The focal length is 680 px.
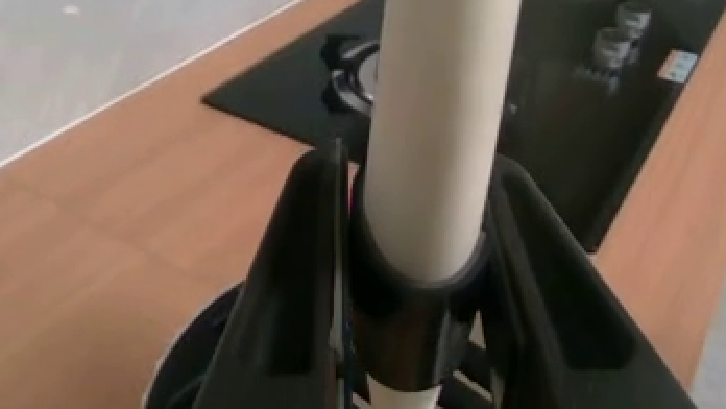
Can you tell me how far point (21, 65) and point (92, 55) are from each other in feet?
0.222

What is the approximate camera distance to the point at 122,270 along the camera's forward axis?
0.517 meters

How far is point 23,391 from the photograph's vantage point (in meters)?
0.437

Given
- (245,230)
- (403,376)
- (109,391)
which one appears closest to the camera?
(403,376)

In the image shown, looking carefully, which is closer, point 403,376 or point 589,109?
point 403,376

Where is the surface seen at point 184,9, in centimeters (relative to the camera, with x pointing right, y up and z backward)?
(-17.7, 19.5, -67.0)

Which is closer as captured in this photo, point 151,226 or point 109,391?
point 109,391

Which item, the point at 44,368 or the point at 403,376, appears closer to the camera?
the point at 403,376

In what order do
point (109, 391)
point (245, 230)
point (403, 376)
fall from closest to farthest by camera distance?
point (403, 376) < point (109, 391) < point (245, 230)

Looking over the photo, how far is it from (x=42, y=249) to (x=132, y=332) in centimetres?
12.2

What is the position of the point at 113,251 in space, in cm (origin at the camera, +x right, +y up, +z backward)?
(-19.5, -3.7, -53.0)

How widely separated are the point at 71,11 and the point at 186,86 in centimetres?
12.8

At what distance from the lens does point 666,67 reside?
64.0cm

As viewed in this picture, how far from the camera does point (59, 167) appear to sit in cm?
59.4

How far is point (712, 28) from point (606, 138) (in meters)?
0.254

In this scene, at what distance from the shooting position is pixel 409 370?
0.106 m

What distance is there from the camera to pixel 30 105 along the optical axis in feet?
1.953

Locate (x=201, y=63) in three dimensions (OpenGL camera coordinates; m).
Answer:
(-0.167, 0.146, -0.698)

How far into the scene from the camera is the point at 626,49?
63.4 cm

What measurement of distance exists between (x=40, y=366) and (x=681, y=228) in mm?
458

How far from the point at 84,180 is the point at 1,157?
3.39 inches

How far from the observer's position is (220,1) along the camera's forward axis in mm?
694

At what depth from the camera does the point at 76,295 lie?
1.636ft
